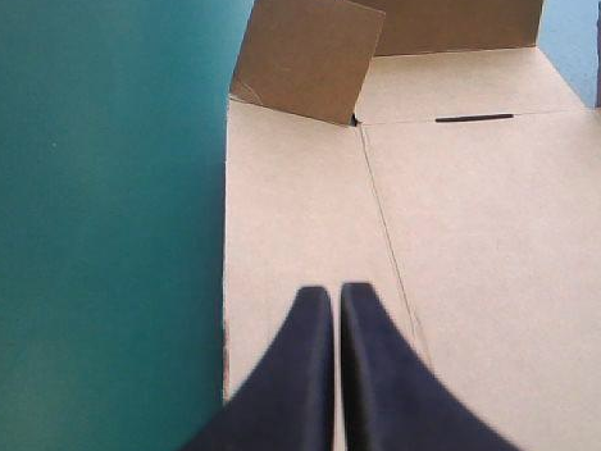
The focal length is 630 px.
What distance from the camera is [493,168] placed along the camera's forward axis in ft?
1.409

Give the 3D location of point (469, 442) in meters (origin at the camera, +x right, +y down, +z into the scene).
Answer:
(0.018, 0.023, 0.070)

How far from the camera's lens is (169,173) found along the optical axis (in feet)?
1.437

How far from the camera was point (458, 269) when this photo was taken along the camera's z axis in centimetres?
36.7

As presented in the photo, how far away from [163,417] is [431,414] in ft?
0.844

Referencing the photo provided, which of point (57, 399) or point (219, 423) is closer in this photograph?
point (219, 423)

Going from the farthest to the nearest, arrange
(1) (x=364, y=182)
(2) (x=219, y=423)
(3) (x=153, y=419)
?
(1) (x=364, y=182)
(3) (x=153, y=419)
(2) (x=219, y=423)

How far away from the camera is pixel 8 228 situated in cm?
40.7

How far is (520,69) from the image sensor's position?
519 mm

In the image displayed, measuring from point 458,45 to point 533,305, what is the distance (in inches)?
11.03

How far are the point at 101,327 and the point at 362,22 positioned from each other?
0.252 m

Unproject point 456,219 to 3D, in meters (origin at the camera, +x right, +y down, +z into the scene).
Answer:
(0.098, -0.004, 0.396)

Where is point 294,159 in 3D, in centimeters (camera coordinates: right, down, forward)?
(-0.5, -4.7, 44.4)

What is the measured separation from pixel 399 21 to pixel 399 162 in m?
0.152

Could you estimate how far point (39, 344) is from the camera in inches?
13.56

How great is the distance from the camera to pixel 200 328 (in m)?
0.345

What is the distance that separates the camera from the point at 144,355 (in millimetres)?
335

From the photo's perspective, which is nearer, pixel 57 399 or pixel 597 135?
pixel 57 399

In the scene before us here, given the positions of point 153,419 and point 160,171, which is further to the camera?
point 160,171

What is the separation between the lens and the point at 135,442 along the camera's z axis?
0.304 meters

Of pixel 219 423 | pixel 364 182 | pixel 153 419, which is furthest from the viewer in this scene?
pixel 364 182

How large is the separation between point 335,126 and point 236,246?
13.8 centimetres

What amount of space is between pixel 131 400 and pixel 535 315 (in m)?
0.210
